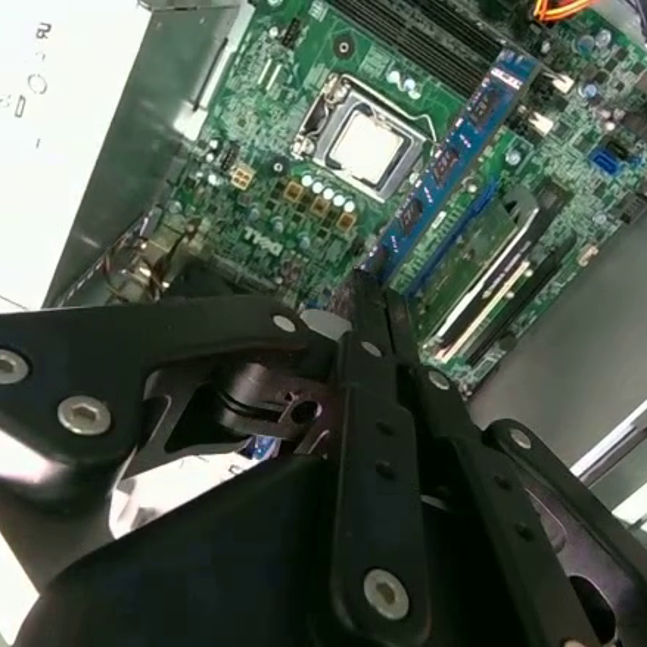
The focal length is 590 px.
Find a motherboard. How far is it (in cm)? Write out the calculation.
Pixel: (408, 96)
Edges: (216, 95), (615, 231)
Apparent span = √((615 - 216)² + (231 - 95)²) = 422 px
Actual span ≈ 25.0 cm
Distance = focal length · actual span / apparent span = 590 · 25.0 / 422 = 35.0 cm
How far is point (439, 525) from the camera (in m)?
0.093
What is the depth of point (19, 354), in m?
0.078
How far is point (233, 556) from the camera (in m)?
0.069
